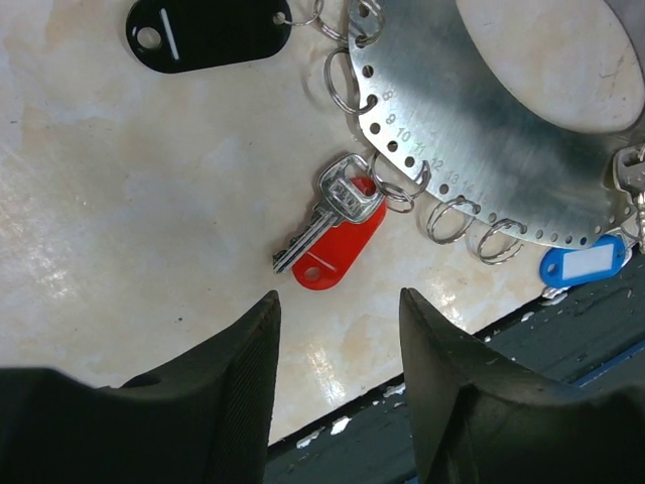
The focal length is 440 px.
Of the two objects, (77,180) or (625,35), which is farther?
(625,35)

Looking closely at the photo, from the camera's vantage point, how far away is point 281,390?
0.625 feet

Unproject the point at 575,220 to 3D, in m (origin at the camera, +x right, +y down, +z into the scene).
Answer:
(0.119, -0.010, 0.198)

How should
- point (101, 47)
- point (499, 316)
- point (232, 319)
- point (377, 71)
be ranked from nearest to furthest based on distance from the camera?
1. point (101, 47)
2. point (377, 71)
3. point (232, 319)
4. point (499, 316)

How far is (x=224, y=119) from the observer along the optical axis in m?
0.146

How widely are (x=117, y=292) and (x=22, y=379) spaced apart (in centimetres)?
13.2

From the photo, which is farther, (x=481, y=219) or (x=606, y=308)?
(x=606, y=308)

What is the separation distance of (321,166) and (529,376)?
0.350 feet

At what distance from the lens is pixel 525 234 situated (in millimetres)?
193

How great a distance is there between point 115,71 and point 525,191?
0.534 ft

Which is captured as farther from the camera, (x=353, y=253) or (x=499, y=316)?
(x=499, y=316)

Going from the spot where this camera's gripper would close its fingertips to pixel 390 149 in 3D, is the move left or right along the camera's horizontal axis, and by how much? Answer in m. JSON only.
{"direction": "right", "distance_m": 0.019}

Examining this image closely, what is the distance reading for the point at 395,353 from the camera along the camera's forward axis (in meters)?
0.201

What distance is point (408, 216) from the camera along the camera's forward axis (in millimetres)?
178

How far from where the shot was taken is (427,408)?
0.093 meters

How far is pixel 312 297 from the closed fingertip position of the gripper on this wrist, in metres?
0.032

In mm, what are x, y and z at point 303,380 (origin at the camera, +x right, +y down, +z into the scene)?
(-8, 61, 192)

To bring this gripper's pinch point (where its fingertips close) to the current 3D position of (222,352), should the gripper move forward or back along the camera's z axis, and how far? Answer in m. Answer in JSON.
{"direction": "back", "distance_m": 0.057}

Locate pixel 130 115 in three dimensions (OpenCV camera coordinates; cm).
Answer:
(-6.0, -4.0, 13.8)

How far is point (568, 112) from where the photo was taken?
18.2 cm

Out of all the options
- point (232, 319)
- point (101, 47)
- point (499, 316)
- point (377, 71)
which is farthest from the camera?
point (499, 316)

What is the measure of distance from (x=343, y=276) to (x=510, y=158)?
0.282 feet

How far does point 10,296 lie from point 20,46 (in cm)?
7.9

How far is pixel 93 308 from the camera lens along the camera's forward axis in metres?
0.156

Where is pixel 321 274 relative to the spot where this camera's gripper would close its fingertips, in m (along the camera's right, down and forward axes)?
(-0.007, -0.006, 0.024)

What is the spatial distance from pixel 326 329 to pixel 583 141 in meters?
0.140

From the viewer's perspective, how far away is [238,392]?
0.080 meters
